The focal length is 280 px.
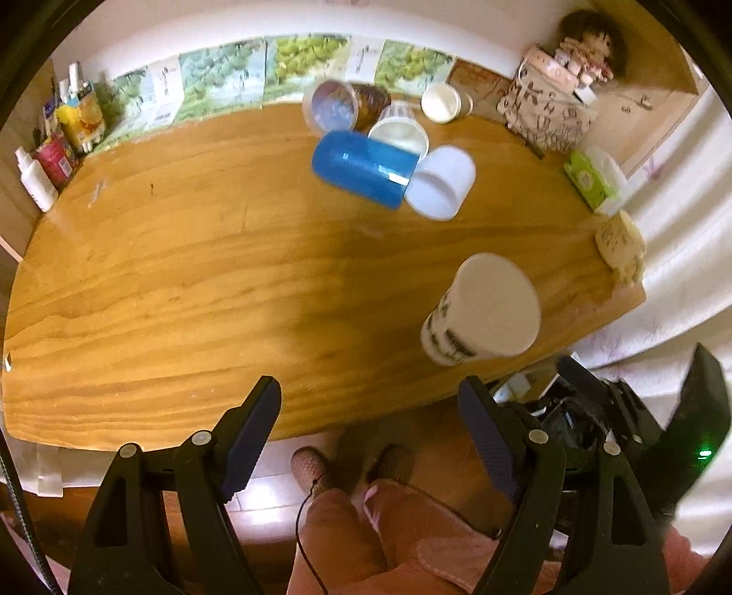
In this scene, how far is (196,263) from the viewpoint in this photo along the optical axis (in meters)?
0.23

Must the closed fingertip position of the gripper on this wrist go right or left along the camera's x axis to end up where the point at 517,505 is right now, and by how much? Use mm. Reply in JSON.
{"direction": "right", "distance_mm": 38}

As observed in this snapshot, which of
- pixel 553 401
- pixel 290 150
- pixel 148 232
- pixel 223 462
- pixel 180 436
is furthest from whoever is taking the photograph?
pixel 553 401

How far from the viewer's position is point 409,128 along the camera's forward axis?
0.27 meters

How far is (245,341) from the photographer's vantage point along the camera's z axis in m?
0.21

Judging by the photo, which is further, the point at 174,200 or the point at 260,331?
the point at 174,200

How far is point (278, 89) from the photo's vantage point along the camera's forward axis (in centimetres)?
36.3

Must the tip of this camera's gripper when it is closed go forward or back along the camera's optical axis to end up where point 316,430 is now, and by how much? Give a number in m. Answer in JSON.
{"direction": "forward", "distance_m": 0.069}

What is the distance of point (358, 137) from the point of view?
249 millimetres

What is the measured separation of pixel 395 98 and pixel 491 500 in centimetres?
142.2

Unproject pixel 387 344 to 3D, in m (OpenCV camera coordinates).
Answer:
(0.018, 0.032, 0.236)

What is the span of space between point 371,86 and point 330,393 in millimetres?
380

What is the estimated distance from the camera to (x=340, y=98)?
0.28 m

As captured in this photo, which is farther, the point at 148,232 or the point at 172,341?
the point at 148,232

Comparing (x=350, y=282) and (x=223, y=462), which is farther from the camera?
(x=350, y=282)

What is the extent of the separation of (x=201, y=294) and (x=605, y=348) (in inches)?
36.86

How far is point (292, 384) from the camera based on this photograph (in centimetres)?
20.7

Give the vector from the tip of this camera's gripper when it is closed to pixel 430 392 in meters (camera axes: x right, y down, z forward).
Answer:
(0.055, 0.039, 0.096)

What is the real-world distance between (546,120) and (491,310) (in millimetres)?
547

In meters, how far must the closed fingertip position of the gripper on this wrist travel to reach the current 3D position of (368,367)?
0.10

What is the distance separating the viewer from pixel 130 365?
17.8 cm

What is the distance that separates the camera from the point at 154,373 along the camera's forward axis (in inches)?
7.20

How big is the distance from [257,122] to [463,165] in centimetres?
28.9

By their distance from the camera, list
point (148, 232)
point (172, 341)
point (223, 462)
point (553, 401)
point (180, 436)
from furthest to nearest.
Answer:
point (553, 401)
point (148, 232)
point (172, 341)
point (180, 436)
point (223, 462)

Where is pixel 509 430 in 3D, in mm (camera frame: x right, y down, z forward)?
(46, 40, 75)

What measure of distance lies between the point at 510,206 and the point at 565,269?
122mm

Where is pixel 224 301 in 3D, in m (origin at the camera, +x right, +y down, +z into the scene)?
(-0.122, -0.004, 0.219)
